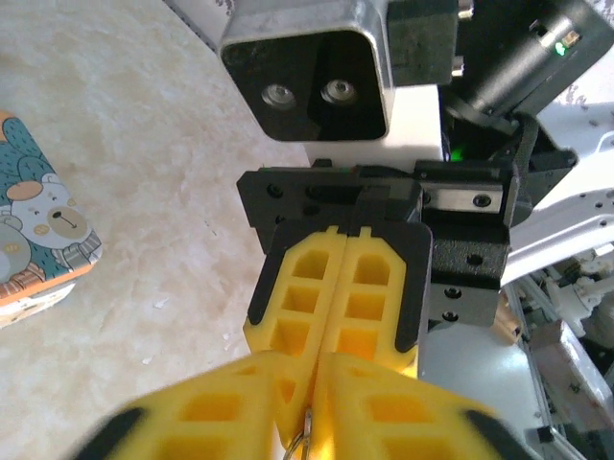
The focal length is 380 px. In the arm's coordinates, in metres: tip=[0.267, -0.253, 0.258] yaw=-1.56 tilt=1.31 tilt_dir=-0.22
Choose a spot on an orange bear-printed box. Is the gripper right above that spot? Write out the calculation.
Orange bear-printed box: at (50, 244)
Going straight down, the gripper lands at: (282, 381)
Error right in the picture ≈ -0.067 m
Error up in the picture ≈ 0.116 m
Picture right, in the arm's axes = (cos(yaw), sin(yaw)) = (cos(-1.56), sin(-1.56)) = (0.011, -1.000)
Picture up, in the arm's axes = (-sin(yaw), cos(yaw)) = (1.000, 0.011)
Move = error right × picture right + error up × picture up = -0.067 × (0.011, -1.000) + 0.116 × (1.000, 0.011) = (0.115, 0.068) m
Target = tip + move = (0.267, -0.253) + (0.115, 0.068) = (0.382, -0.185) m
Length of the move = √(0.115² + 0.068²) = 0.134 m
Lined up (within 0.02 m)? 0.134 ≥ 0.02, so no
